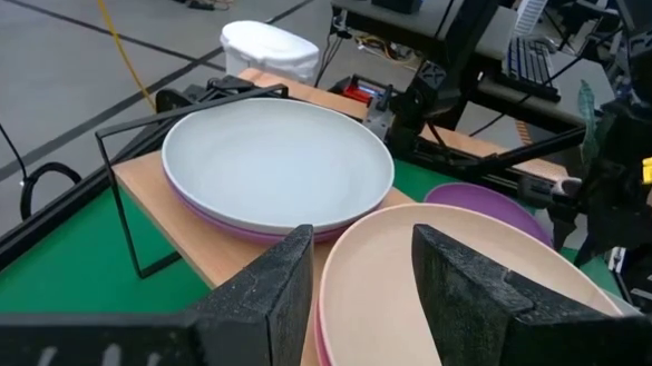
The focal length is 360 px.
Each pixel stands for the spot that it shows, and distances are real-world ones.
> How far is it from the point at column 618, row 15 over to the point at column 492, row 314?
Approximately 46.4 centimeters.
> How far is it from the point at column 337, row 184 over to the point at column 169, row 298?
Approximately 21.9 centimeters.
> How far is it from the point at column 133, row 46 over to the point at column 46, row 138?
Approximately 127.8 centimeters.
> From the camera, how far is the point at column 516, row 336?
About 5.6 centimeters from the camera.
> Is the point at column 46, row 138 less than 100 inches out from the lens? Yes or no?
yes
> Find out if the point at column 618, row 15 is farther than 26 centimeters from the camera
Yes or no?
yes
